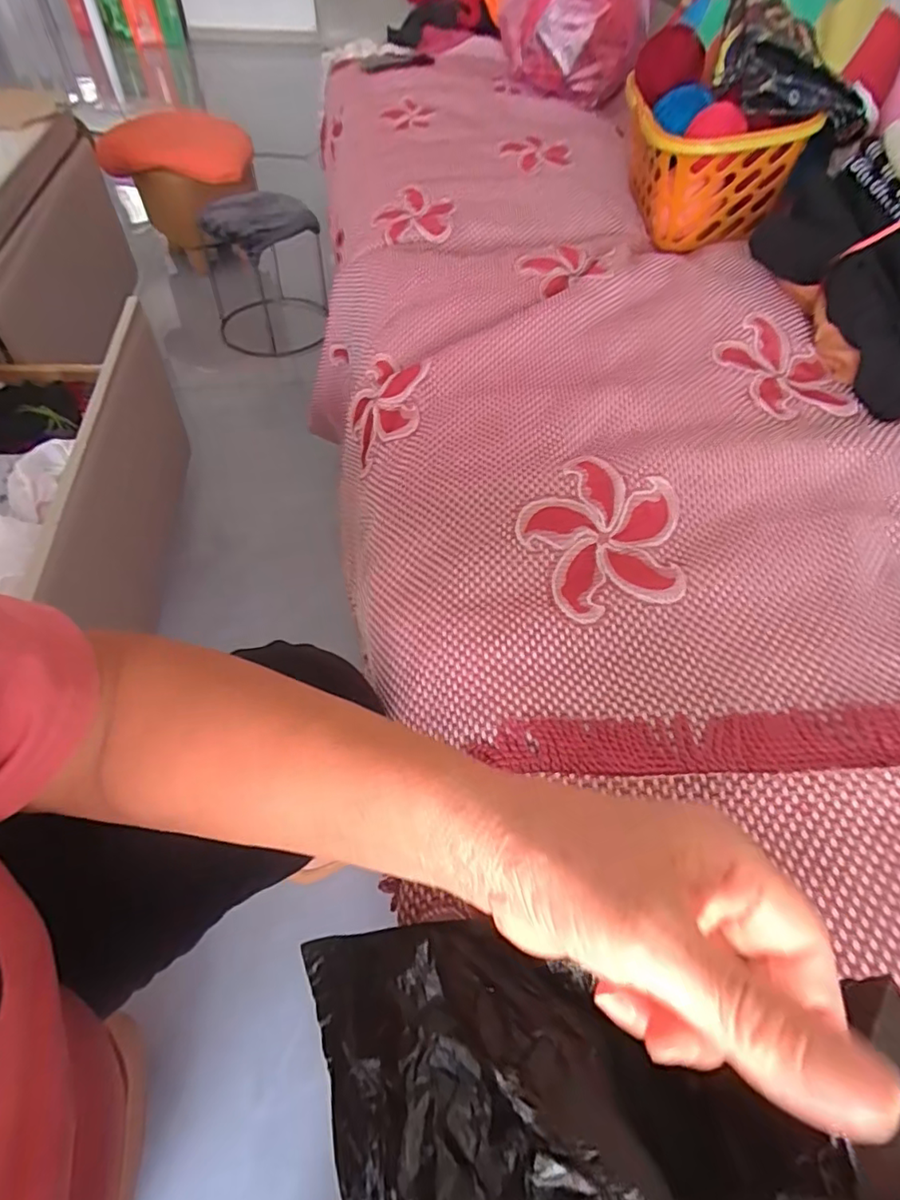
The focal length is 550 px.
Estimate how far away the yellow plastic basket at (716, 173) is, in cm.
78.4
